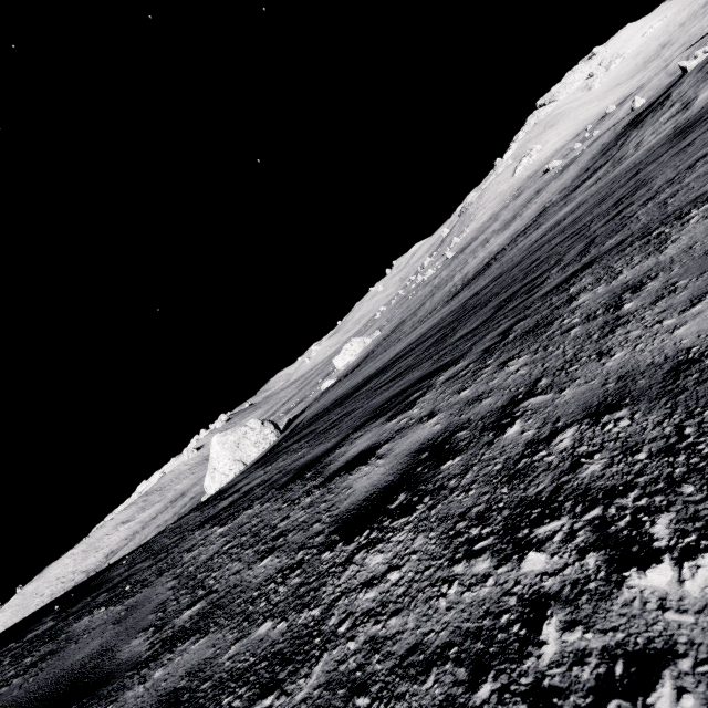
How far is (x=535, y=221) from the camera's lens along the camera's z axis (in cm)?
2853

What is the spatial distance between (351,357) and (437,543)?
5055 centimetres

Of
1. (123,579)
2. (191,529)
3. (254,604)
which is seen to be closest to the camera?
(254,604)

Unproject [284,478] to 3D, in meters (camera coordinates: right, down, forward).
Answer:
(-0.84, 1.51, 4.29)

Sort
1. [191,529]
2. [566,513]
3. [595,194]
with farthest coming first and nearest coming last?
1. [595,194]
2. [191,529]
3. [566,513]

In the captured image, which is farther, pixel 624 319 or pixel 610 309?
pixel 610 309

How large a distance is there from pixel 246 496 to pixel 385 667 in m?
4.56

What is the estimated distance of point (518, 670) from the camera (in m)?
0.81

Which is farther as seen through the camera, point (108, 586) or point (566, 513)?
point (108, 586)

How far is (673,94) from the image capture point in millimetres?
26000

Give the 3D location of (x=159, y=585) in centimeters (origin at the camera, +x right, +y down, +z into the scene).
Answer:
(-183, 219, 335)

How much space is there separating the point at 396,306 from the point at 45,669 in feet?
249

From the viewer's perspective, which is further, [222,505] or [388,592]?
[222,505]

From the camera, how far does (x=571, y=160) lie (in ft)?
171

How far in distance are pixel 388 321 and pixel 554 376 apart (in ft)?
204

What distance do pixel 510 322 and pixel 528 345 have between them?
1.51 meters

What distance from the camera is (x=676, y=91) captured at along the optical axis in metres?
25.9

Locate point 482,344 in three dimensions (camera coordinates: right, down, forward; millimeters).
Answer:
(1495, -109, 4105)

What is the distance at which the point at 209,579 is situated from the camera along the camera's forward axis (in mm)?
2695

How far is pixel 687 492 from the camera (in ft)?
3.08

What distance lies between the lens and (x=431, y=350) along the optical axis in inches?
332

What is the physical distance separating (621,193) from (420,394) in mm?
10754

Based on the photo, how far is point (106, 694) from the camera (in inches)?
73.2
